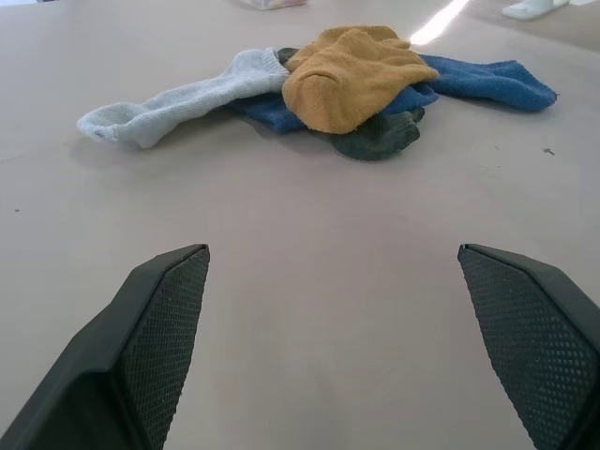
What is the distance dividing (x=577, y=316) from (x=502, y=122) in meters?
0.28

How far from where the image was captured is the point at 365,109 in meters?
0.26

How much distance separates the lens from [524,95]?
31.5 centimetres

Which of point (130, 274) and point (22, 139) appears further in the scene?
point (22, 139)

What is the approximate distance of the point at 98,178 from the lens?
23.2 cm

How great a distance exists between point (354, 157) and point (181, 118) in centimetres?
12.2

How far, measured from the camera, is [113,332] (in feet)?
0.20

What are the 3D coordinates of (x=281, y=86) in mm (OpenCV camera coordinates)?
(-16, -110, 292)

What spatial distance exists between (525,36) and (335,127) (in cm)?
35.9

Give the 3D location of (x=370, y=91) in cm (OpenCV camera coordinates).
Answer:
(5.1, -10.0, 27.5)

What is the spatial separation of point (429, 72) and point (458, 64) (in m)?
0.06

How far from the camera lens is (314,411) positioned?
0.13 m

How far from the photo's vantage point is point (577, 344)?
60 millimetres

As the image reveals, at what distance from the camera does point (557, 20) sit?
496 millimetres

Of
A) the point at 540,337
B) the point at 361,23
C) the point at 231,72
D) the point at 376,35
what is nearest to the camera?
the point at 540,337

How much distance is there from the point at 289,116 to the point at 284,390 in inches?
7.75

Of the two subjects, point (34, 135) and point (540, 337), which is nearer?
point (540, 337)

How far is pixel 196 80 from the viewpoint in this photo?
332 mm

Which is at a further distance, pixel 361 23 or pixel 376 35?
pixel 361 23

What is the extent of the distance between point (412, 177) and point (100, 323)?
0.21 meters

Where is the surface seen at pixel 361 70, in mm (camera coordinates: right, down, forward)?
(48, -125, 297)

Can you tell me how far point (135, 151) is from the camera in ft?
0.83

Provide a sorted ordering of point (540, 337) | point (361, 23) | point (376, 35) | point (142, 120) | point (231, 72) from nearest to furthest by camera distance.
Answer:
1. point (540, 337)
2. point (142, 120)
3. point (231, 72)
4. point (376, 35)
5. point (361, 23)
